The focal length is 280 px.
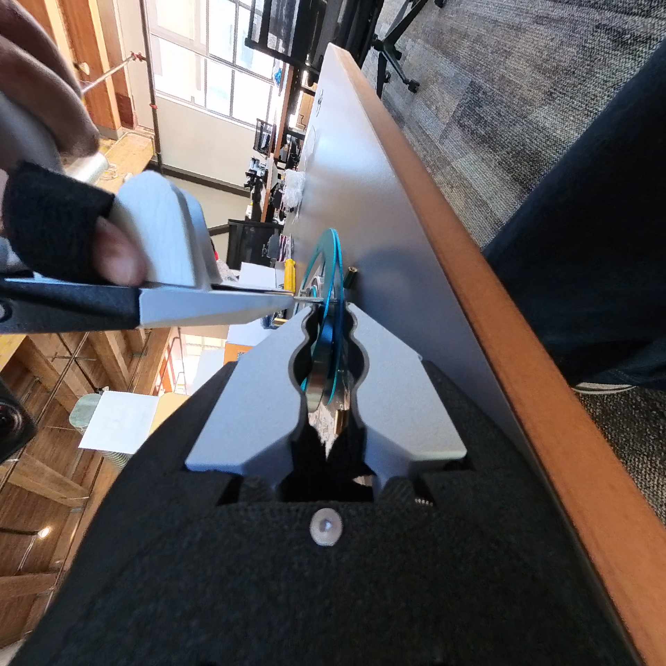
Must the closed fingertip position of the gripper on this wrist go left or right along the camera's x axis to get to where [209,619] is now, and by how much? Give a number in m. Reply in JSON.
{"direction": "left", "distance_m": 0.018}

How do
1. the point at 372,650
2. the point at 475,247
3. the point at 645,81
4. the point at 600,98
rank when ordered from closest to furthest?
1. the point at 372,650
2. the point at 475,247
3. the point at 645,81
4. the point at 600,98

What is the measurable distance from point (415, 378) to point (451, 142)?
1.62 m

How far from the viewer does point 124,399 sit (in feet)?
4.16

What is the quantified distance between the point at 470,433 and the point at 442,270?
6.5cm

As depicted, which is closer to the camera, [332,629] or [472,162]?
[332,629]

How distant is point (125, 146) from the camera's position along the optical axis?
468.0 centimetres

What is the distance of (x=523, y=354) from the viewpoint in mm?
90

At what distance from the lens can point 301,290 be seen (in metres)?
0.23

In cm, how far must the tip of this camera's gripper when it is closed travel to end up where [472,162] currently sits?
136.2

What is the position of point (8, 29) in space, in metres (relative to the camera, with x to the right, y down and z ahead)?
(-0.115, -0.107, 0.099)

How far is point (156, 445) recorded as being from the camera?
0.07 meters

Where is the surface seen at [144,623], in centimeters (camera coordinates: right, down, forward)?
(-2.7, 4.1, 3.9)

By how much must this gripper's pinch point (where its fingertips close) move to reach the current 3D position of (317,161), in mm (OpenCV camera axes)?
(-21, -221, 230)

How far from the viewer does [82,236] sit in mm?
96

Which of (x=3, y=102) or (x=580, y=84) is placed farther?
(x=580, y=84)

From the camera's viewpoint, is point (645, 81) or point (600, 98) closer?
point (645, 81)

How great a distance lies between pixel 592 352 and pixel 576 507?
28.0 cm

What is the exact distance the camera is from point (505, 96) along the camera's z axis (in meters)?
1.05

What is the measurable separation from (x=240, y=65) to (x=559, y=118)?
5.76 metres

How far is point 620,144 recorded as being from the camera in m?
0.20

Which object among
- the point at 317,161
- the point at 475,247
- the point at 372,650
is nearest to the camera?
the point at 372,650

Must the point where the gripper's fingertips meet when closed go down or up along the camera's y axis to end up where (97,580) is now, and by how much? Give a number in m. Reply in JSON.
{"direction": "down", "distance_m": 0.056}

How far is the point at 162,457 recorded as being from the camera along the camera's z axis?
65 mm

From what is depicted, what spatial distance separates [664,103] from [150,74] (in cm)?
668.5

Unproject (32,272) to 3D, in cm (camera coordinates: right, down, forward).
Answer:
(-11.6, -2.3, 10.8)

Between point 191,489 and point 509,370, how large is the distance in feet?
0.29
